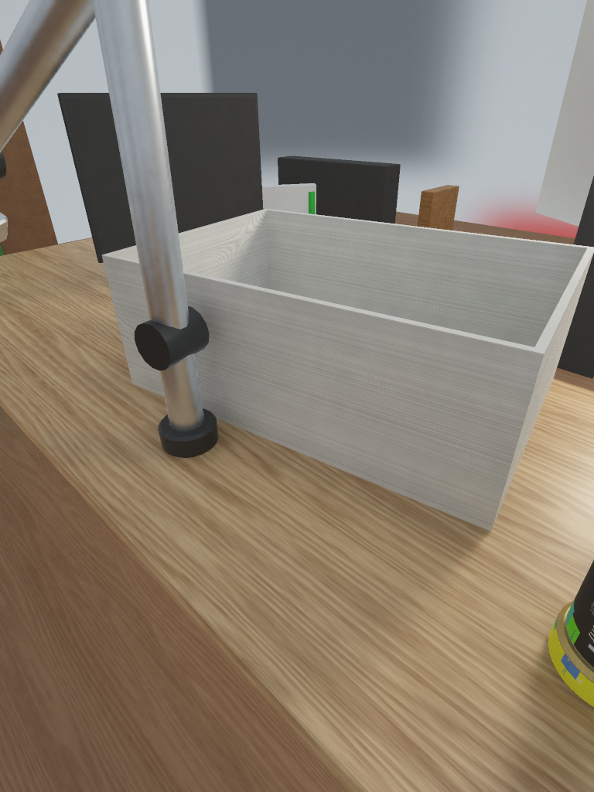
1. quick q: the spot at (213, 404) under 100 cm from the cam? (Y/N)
Y
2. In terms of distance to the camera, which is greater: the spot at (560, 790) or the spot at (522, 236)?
The spot at (522, 236) sits farther back.
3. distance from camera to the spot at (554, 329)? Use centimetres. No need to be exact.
That's 44 cm.
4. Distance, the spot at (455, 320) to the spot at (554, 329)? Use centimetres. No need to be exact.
Looks like 40 cm.
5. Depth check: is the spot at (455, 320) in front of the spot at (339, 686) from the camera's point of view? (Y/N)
N
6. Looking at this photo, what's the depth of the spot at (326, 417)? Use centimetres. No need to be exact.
58 cm from the camera.
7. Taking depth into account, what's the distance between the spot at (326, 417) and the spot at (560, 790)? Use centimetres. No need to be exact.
About 38 cm, straight-line.
